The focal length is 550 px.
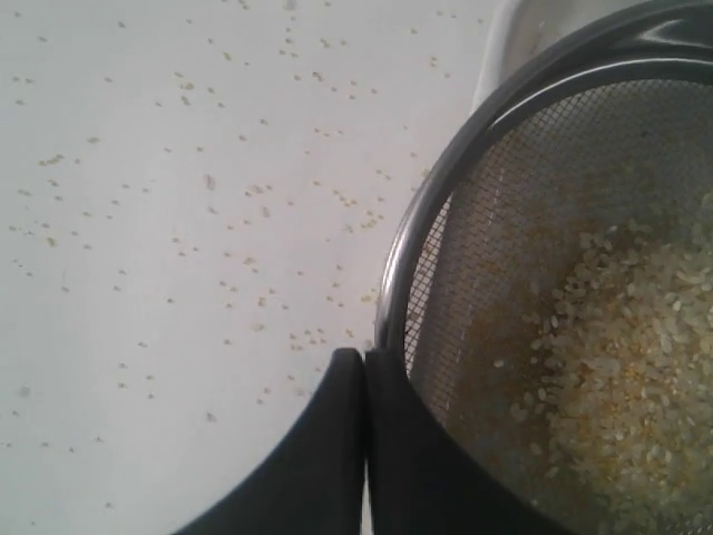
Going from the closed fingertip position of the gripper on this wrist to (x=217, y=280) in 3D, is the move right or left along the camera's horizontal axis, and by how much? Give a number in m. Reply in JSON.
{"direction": "left", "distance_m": 0.053}

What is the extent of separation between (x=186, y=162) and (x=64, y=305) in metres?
0.069

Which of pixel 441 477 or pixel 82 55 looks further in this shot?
pixel 82 55

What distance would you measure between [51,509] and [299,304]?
0.117 m

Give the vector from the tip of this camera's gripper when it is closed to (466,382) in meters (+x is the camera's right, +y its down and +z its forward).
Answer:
(0.037, 0.017, 0.073)

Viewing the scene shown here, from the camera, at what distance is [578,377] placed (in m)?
0.188

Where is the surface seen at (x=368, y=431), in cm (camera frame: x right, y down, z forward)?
(0.2, 3.2, 9.3)

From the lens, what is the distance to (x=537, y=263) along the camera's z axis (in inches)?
7.72

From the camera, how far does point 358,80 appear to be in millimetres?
206

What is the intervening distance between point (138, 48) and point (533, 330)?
0.577 feet

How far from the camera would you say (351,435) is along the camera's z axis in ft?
0.274

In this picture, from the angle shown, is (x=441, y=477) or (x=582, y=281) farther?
(x=582, y=281)

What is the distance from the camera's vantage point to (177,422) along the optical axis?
0.203 m

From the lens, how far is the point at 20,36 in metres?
0.204

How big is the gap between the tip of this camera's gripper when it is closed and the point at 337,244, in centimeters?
9.1

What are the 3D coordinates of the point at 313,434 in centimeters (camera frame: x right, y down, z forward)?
(-0.6, 2.9, 8.2)

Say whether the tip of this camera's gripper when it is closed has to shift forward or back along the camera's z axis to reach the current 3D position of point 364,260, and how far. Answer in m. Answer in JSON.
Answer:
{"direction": "forward", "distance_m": 0.086}

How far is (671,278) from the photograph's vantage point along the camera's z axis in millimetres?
191

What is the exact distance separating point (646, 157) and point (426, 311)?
94mm

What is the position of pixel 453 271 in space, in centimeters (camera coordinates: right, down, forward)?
(3.5, 1.0, 19.7)

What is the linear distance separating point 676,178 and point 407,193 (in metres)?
0.094

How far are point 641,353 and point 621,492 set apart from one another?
47 millimetres

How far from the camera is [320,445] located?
3.11 inches

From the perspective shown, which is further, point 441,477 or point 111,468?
point 111,468

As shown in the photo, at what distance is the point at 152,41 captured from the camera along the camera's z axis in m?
0.205
